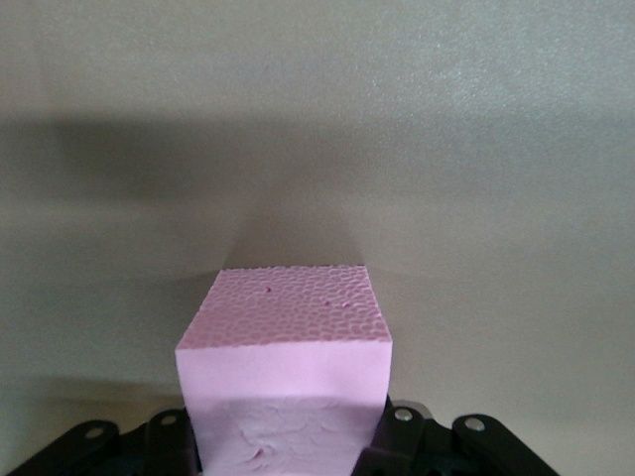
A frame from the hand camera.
How far does the camera sit from the pink block at <288, 362>?
[a] 10.2 centimeters [b] 6.7 centimeters [c] 15.5 centimeters [d] 4.4 centimeters
[a]
How far does the surface at <447, 149> lie from the point of view of this shot?
[a] 57.0 centimeters [b] 28.7 centimeters [c] 113.2 centimeters [d] 14.4 centimeters
[d]
Can you tell how far the surface at <258, 371> is from the camera?
[a] 5.2 centimeters [b] 10.2 centimeters [c] 2.6 centimeters [d] 20.1 centimeters
[b]
